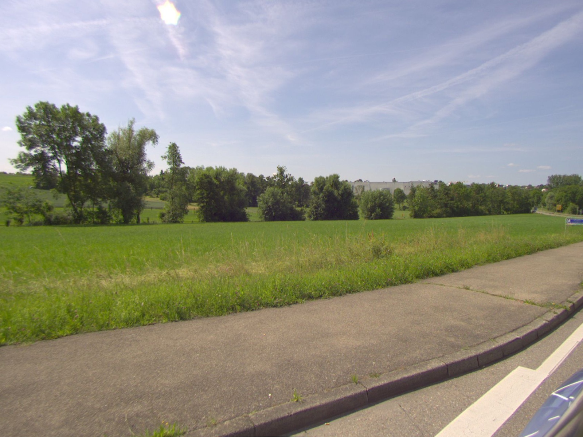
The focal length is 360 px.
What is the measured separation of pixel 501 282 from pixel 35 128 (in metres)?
62.7

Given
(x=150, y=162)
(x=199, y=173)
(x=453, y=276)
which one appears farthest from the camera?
(x=199, y=173)

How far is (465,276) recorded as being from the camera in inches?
306

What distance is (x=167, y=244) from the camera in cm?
2008

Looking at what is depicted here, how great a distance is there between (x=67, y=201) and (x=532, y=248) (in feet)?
215

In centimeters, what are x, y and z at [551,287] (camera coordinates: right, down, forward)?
(478, 122, 695)

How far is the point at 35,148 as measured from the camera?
172ft

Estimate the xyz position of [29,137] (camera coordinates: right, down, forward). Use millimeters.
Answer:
(-39097, -11649, 51760)

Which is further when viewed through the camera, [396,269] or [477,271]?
[477,271]

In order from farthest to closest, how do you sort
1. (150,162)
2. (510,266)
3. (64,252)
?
(150,162), (64,252), (510,266)

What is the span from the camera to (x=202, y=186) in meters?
74.8

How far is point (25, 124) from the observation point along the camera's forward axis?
53.1 meters

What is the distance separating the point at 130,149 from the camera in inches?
2466

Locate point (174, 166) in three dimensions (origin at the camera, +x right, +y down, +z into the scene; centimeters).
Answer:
(-2340, -997, 7076)

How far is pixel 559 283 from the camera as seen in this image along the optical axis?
735 cm

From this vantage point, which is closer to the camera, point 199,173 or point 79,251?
point 79,251

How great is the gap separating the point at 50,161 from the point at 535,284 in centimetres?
6446

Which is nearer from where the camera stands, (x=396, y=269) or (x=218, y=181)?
(x=396, y=269)

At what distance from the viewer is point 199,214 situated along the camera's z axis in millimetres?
77609

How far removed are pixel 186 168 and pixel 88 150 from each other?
19.5m

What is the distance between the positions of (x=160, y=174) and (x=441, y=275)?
69.7 metres

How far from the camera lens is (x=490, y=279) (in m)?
7.41

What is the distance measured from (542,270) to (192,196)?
74194 millimetres
